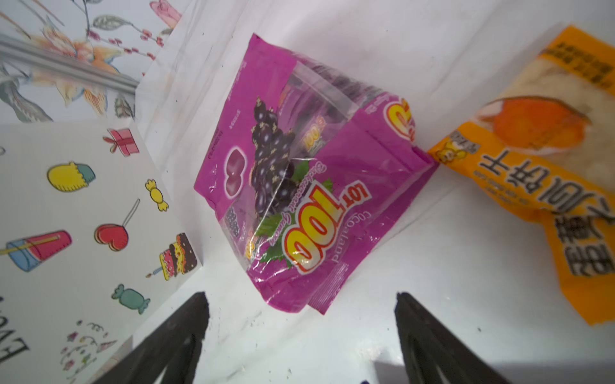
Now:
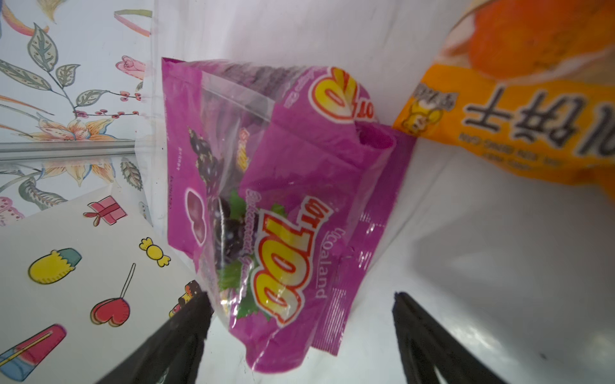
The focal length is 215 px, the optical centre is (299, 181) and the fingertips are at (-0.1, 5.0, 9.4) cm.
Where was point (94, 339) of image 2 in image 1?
[94, 255]
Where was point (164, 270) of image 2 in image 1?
[162, 214]
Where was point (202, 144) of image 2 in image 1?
[268, 115]
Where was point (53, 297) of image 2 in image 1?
[66, 205]
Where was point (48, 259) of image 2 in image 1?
[66, 169]
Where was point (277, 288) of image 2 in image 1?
[307, 243]
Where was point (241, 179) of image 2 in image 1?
[308, 153]
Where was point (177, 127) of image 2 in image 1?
[244, 93]
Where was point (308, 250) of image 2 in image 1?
[338, 221]
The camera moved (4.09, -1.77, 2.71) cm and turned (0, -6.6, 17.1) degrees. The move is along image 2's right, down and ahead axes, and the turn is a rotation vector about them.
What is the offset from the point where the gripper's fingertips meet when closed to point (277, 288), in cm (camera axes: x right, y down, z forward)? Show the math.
Same point in image 1: (307, 243)
Lens distortion: small
Corrected for the turn = (307, 243) rotated by (0, 6.6, -17.1) degrees = (350, 235)
Disparity in x = 350 - 277 = 73 px
Pixels from centre = 350 - 299 = 51 px
Depth = (focal length * move right - pixels from centre * move ahead) / disparity = (215 * 4.09 - 51 * 2.71) / 73 = (879.35 - 138.21) / 73 = 741.14 / 73 = 10.2 cm
Right of the camera ~ -1.0 cm
Down from the camera ~ 4.7 cm
Offset = (right, down, depth) - fingertips = (-1.0, 4.7, 10.2) - (-0.1, 5.0, 9.4) = (-0.9, -0.3, 0.8) cm
If I closed now, would that point be between the fingertips? maybe
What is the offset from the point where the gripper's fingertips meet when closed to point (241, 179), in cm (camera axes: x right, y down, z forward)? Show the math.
Same point in image 1: (308, 153)
Lens distortion: small
Corrected for the turn = (308, 153) rotated by (0, 6.6, -17.1) degrees = (324, 148)
Disparity in x = 324 - 241 = 83 px
Pixels from centre = 324 - 299 = 25 px
Depth = (focal length * move right - pixels from centre * move ahead) / disparity = (215 * 4.09 - 25 * 2.71) / 83 = (879.35 - 67.75) / 83 = 811.6 / 83 = 9.8 cm
Right of the camera = (x - centre x) * depth / focal length = (241 - 299) * 9.8 / 215 = -2.6 cm
Down from the camera = (y - centre y) * depth / focal length = (179 - 181) * 9.8 / 215 = -0.1 cm
Offset = (right, down, depth) - fingertips = (-2.6, -0.1, 9.8) - (-0.1, 5.0, 9.4) = (-2.5, -5.1, 0.4) cm
If I closed now, would that point be between the fingertips? no
